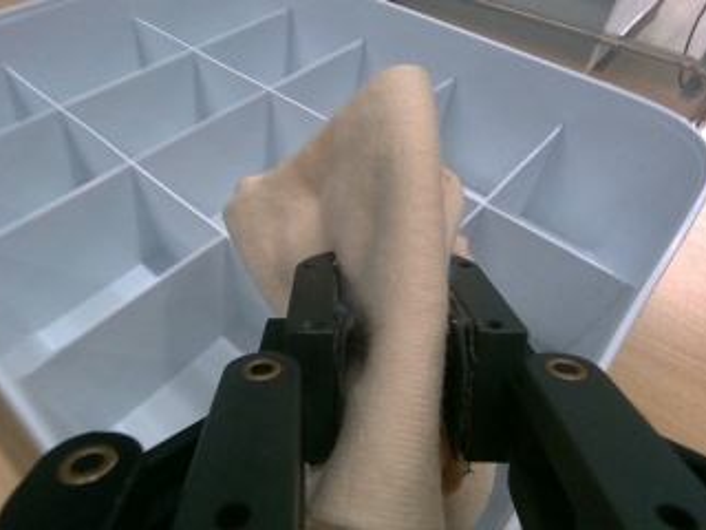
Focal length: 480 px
| farthest of the surface at (590, 82) and the surface at (479, 378) | The surface at (590, 82) |
| distance camera to the beige cloth located at (382, 188) | 8.9 cm |
| the beige cloth located at (382, 188) distance from the surface at (384, 62) | 21.4 cm |
| the surface at (80, 47) camera distance | 27.2 cm |
| distance camera to the surface at (384, 62) | 27.6 cm |
